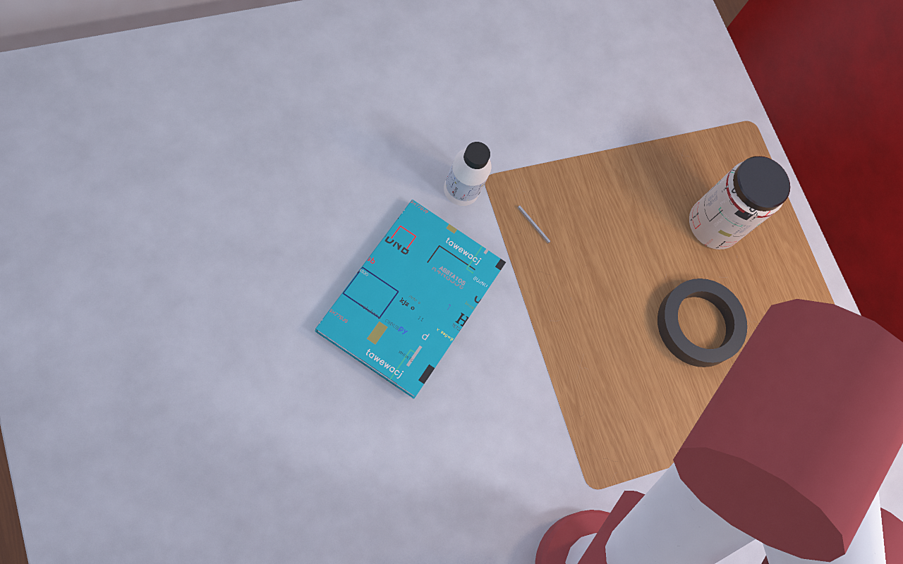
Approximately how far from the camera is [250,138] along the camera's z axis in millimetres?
1163

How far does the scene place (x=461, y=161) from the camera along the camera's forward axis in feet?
3.65

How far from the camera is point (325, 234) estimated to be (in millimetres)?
1140

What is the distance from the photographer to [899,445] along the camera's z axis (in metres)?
0.49

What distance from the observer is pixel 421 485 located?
1.06 metres

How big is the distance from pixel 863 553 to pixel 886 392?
5.41 inches

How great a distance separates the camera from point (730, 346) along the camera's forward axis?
1.16 meters

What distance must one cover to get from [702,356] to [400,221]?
16.18 inches

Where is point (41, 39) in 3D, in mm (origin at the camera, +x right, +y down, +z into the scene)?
(-534, -317, 1208)

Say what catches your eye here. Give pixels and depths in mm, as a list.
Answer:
- book (410, 298): 1117 mm

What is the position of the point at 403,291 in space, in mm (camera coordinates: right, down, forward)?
(-58, 11, 1118)

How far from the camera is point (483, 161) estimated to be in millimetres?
1095

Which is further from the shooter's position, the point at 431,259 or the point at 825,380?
the point at 431,259

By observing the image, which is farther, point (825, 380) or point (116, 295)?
point (116, 295)

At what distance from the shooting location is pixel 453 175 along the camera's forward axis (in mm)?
1131

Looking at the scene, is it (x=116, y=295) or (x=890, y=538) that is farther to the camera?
(x=116, y=295)

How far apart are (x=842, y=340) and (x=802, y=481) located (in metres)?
0.08

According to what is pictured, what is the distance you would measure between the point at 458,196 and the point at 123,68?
0.45m
